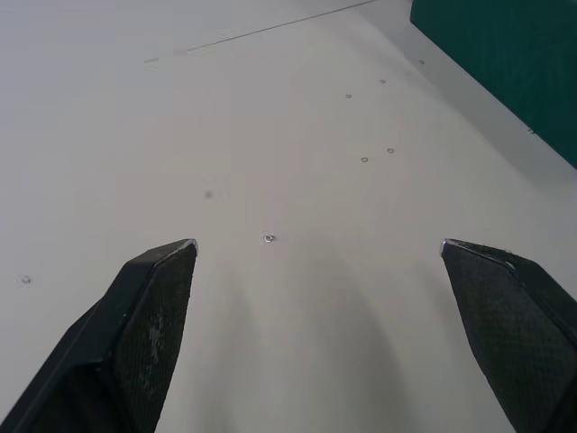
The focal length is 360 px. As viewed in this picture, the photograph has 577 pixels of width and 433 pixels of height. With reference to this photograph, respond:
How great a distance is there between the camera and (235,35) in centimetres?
27.1

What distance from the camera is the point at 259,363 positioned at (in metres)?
0.124

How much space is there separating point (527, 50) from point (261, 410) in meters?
0.200

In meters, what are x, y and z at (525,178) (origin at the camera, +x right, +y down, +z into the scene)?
(0.111, -0.018, 0.167)

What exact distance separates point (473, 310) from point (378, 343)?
49 millimetres

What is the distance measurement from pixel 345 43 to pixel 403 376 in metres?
0.220

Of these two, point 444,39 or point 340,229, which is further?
point 444,39

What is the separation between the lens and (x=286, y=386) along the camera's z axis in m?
0.119

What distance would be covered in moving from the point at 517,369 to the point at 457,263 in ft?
0.094

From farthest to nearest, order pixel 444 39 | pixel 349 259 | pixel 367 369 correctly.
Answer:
pixel 444 39
pixel 349 259
pixel 367 369

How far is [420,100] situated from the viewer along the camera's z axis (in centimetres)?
20.8

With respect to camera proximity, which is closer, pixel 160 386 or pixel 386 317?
pixel 160 386

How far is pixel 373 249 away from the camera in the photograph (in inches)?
5.82

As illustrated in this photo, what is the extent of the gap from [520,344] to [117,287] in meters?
0.078

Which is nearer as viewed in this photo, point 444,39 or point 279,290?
point 279,290

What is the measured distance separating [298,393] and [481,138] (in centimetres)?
15.5

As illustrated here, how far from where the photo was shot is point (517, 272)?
7.0 centimetres

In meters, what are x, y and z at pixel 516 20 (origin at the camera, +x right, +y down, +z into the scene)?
(0.111, -0.096, 0.174)

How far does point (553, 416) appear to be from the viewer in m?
0.061

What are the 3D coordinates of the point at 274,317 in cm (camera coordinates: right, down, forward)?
(-0.6, 3.9, 13.5)

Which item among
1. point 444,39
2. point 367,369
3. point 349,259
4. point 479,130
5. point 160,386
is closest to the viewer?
point 160,386

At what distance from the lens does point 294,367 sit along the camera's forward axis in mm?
123

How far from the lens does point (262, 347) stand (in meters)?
0.127
